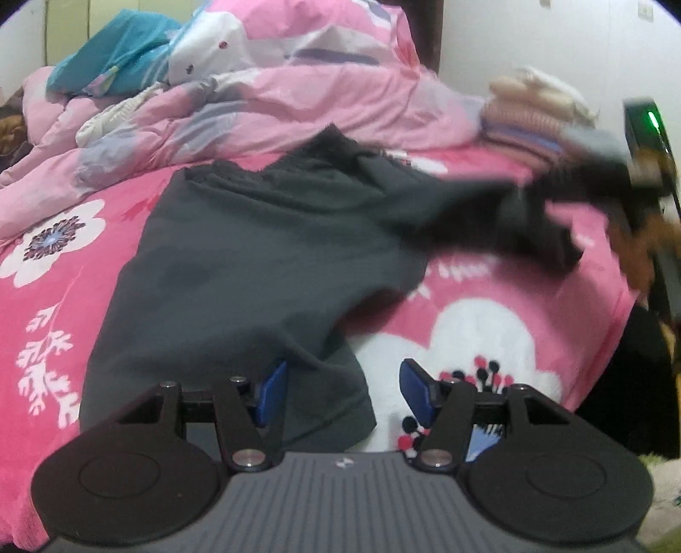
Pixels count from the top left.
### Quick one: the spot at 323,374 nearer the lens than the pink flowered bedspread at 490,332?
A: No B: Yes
B

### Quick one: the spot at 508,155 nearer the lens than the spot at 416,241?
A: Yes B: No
B

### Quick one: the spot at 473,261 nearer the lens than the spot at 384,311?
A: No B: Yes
A

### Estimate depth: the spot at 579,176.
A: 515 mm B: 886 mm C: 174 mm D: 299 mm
C

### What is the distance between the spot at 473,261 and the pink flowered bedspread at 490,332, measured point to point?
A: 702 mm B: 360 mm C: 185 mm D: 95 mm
D

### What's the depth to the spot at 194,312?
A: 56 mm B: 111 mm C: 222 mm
C

